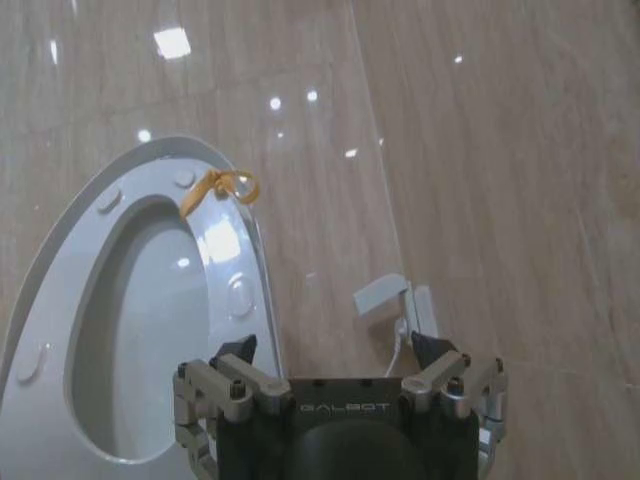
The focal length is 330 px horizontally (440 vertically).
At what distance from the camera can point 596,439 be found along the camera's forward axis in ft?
0.886

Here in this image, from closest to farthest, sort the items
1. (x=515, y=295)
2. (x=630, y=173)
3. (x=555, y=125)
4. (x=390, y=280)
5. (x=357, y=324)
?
(x=630, y=173) → (x=555, y=125) → (x=515, y=295) → (x=390, y=280) → (x=357, y=324)

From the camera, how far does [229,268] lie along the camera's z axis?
45.7 centimetres

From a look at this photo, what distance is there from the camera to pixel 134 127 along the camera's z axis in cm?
84.1

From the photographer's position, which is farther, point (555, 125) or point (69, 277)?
point (69, 277)

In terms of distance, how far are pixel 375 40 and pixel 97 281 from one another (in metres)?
0.661

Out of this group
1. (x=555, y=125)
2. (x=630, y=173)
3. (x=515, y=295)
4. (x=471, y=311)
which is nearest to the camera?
(x=630, y=173)

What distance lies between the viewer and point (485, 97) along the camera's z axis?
357mm

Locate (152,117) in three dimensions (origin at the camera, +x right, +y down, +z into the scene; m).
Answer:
(-0.440, -0.252, 0.847)

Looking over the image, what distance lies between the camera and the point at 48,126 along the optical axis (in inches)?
32.89

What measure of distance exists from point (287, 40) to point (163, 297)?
2.049ft

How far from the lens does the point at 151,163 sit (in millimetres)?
571

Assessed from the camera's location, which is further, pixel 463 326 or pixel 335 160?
pixel 335 160

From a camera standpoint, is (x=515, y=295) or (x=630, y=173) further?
(x=515, y=295)

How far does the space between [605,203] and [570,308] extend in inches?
3.15

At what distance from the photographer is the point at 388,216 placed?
2.640 ft

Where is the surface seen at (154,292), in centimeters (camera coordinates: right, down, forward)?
(-27.1, 5.8, 52.9)

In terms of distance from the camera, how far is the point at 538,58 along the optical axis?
0.901 feet

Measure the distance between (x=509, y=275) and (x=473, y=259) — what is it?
77 millimetres

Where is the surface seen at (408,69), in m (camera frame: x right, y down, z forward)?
(0.155, -0.233, 0.570)

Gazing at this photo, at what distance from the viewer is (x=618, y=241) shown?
0.226 m

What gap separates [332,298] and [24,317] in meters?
0.562

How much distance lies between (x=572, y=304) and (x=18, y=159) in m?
1.142
